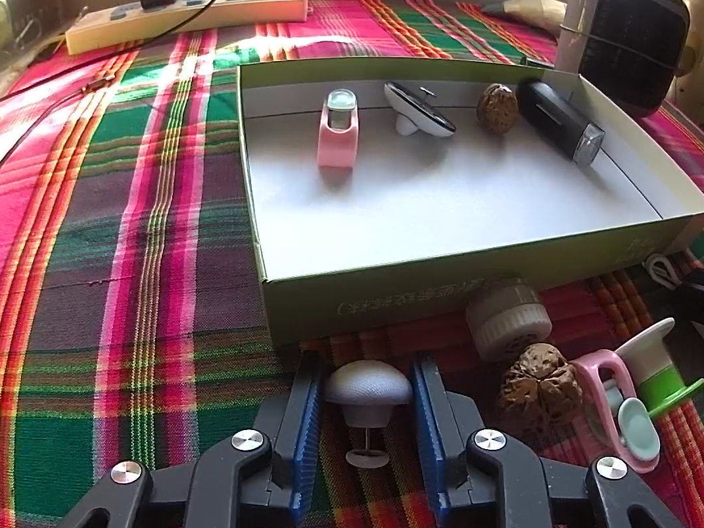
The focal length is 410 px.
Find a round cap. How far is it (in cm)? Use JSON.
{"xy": [507, 319], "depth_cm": 11.9}
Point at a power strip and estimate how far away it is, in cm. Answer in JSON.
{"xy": [185, 8], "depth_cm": 29.9}
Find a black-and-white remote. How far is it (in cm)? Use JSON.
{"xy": [419, 117], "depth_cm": 19.6}
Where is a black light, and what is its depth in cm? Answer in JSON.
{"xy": [560, 122], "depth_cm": 21.8}
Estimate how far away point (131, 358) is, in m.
0.12
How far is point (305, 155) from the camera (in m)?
0.19
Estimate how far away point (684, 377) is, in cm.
13.6
